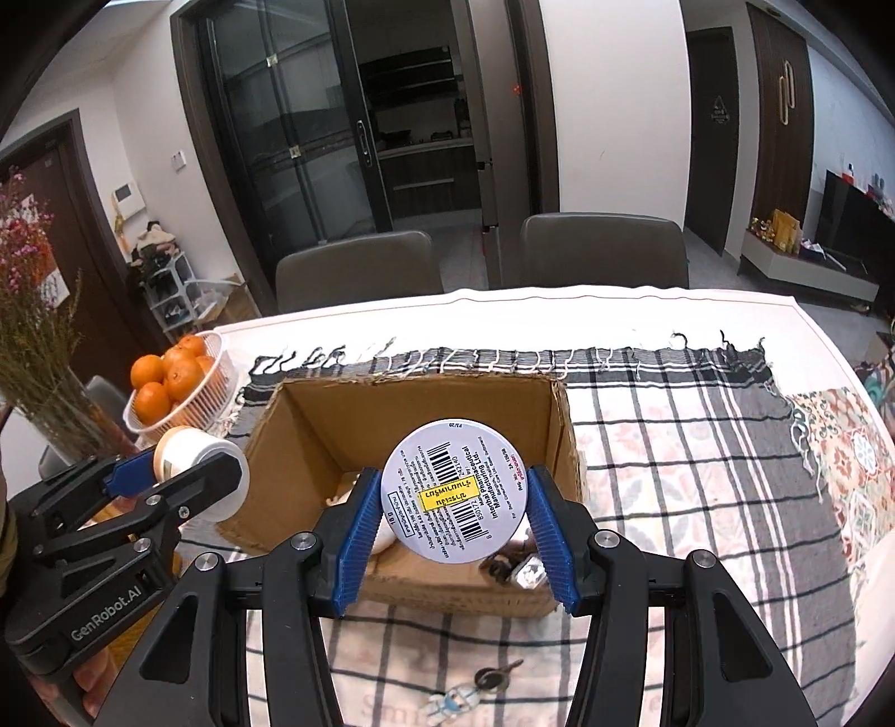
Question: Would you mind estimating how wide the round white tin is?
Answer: I'd put it at 4.6 centimetres.

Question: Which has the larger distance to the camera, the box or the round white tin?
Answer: Farther: the box

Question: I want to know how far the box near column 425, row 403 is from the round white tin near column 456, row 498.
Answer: I get 17.1 centimetres.

